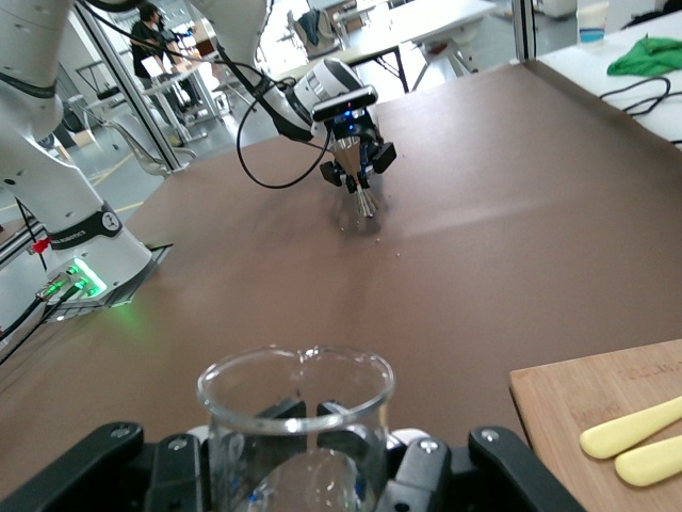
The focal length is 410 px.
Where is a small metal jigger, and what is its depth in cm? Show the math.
Location: (346, 148)
Endpoints: (344, 139), (365, 217)
Span in pixels = √((365 − 344)² + (217 − 139)²) = 81 px
True span ≈ 13.9 cm
Depth = focal length × true span / span in pixels = 410 × 13.9 / 81 = 70.4 cm
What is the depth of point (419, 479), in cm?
10.1
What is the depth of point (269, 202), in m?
0.929
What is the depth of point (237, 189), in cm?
107.0
